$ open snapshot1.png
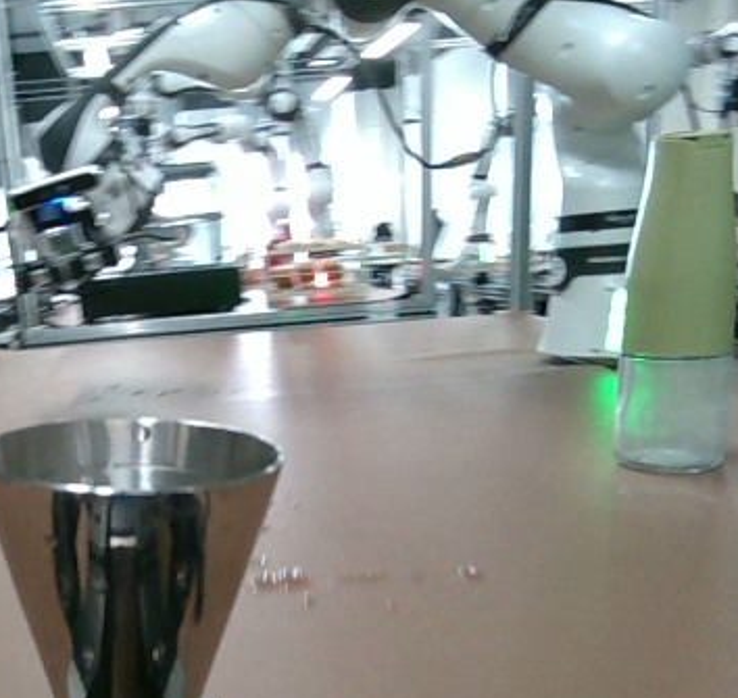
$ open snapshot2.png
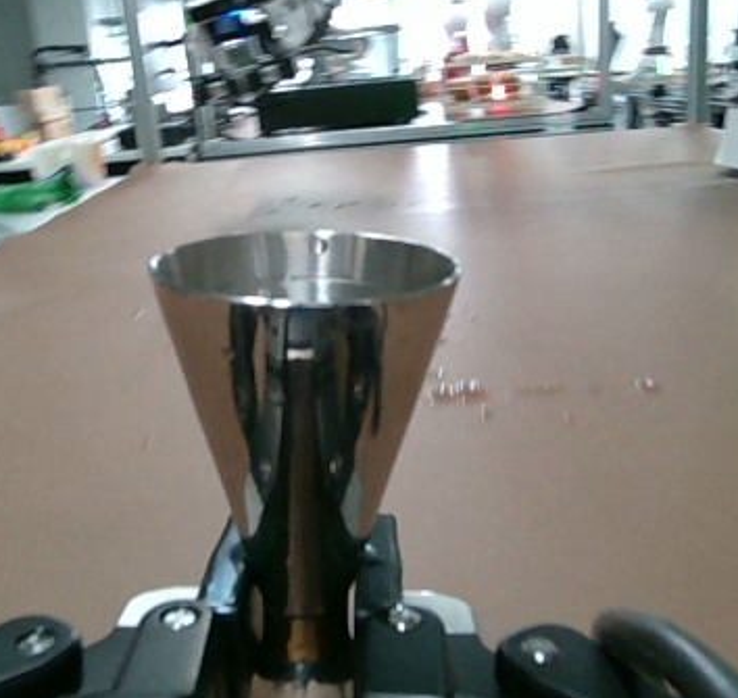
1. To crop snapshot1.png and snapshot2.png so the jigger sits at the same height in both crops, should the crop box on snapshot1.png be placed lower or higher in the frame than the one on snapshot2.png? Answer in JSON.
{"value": "lower"}
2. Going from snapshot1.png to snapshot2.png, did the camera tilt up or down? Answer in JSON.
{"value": "down"}
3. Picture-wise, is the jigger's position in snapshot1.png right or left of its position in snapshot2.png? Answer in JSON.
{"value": "left"}
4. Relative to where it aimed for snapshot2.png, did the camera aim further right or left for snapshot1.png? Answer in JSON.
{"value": "right"}
